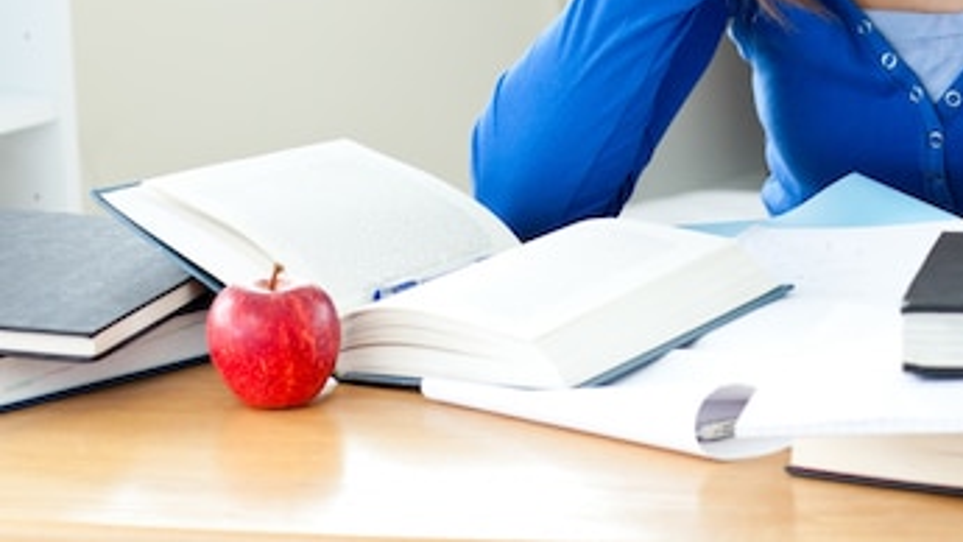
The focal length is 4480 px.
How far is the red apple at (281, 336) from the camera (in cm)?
290.4
